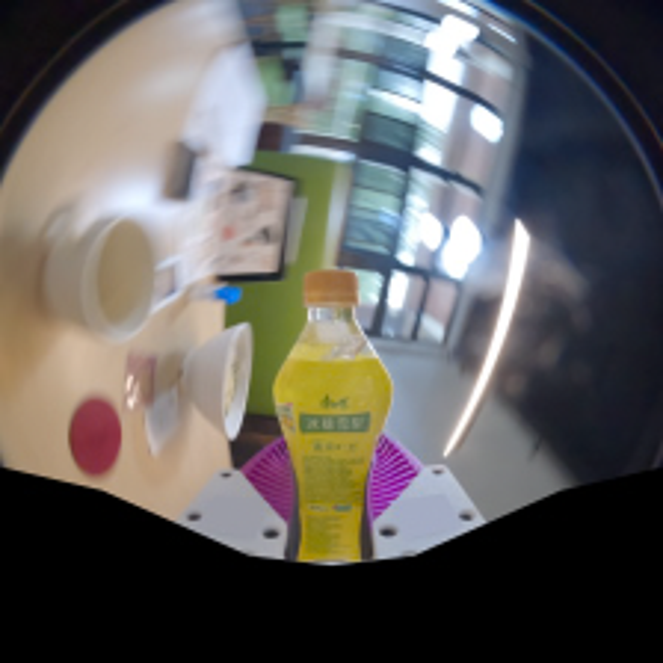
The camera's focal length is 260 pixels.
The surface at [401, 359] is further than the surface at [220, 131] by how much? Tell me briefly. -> 2.60 metres, approximately.
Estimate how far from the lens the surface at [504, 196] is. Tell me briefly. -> Roughly 2.27 metres from the viewpoint.
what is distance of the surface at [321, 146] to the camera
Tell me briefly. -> Around 2.34 metres.
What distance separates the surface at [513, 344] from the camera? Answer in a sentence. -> I'd say 2.12 metres.
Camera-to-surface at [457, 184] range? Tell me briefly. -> Around 2.59 metres.
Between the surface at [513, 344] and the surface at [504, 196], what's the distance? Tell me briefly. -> Roughly 1.78 metres.
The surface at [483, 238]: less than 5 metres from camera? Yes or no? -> Yes
